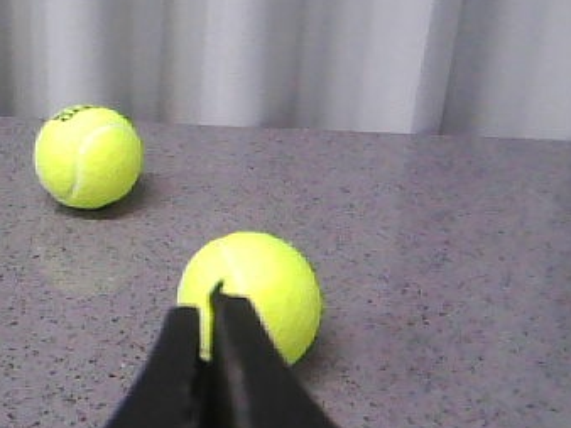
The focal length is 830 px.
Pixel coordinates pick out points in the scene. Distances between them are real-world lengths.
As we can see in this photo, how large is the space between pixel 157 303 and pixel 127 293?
19 millimetres

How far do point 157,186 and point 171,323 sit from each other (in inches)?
18.69

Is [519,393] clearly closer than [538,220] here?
Yes

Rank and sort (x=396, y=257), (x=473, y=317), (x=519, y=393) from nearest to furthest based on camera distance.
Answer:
1. (x=519, y=393)
2. (x=473, y=317)
3. (x=396, y=257)

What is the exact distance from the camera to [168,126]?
67.7cm

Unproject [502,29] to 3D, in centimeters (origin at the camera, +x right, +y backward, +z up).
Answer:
(17.8, -70.0, 15.2)

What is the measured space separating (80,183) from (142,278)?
0.252ft

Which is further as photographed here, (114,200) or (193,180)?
(193,180)

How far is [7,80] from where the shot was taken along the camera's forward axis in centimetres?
68.9

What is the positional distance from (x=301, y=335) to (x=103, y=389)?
0.094 m

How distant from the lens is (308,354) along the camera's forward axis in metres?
0.429

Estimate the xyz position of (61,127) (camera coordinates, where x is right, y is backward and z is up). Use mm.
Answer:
(-139, -505, 53)

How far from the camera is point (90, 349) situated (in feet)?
1.344

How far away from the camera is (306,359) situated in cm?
42.5

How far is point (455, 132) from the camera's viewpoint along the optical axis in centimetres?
74.4

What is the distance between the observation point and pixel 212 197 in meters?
0.570

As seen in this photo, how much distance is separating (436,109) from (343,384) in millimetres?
366

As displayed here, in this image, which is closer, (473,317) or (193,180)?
(473,317)

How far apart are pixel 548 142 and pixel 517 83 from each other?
0.182ft

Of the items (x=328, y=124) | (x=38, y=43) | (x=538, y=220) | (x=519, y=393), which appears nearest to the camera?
(x=519, y=393)

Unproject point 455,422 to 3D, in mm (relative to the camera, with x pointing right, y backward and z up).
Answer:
(75, -400, -93)

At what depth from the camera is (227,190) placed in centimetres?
58.0

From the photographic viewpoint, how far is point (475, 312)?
48.1 cm
